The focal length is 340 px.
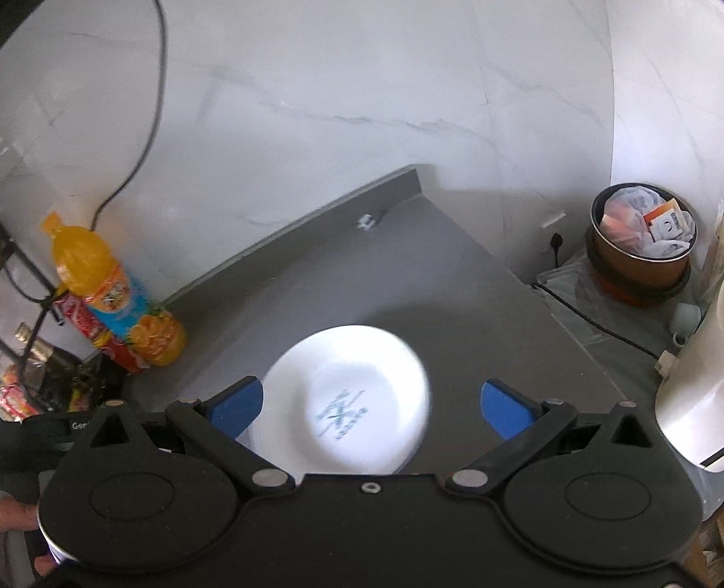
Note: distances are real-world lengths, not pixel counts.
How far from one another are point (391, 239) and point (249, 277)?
22.2 centimetres

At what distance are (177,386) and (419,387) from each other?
0.349 meters

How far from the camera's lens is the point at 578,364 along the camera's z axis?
0.856 feet

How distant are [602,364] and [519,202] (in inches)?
14.18

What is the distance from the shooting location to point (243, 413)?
0.365 feet

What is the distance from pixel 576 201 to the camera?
2.239 ft

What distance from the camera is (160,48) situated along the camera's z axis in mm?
273

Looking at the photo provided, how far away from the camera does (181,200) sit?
16.07 inches

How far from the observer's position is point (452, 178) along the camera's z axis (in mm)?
539

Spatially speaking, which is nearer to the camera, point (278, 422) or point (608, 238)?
point (278, 422)

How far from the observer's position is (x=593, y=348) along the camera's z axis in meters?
0.486

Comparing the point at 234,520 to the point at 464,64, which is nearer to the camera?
the point at 234,520

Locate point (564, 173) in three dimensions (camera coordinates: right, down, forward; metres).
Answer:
(0.441, -0.268, 0.614)

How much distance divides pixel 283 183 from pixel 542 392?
0.409m

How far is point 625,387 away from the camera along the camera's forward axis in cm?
42.3

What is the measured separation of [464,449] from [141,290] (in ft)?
1.472

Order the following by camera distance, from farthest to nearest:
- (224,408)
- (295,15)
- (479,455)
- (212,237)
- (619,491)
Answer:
(212,237) > (295,15) > (479,455) > (224,408) > (619,491)

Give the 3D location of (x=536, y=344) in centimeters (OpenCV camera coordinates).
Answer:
(16.7, 4.8, 29.2)

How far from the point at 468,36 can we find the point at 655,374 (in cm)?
62.6

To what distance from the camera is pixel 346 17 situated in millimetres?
328

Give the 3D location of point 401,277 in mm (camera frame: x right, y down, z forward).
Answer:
(48, -20, 412)

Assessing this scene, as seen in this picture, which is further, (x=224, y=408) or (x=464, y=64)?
(x=464, y=64)

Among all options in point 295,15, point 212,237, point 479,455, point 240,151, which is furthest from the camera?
point 212,237
